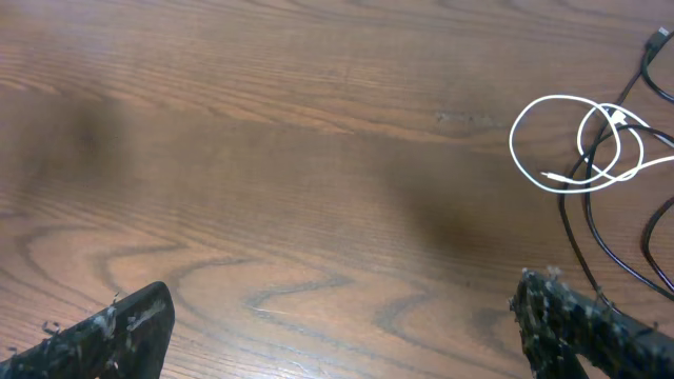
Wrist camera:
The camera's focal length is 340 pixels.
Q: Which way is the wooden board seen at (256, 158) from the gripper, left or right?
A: left
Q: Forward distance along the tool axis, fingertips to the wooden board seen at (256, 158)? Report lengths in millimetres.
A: 339 millimetres
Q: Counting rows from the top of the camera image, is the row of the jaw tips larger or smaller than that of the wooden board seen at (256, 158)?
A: larger
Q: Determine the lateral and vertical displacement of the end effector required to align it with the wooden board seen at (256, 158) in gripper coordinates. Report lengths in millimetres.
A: 101 millimetres to the left / 75 millimetres down
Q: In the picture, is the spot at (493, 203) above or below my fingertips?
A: above
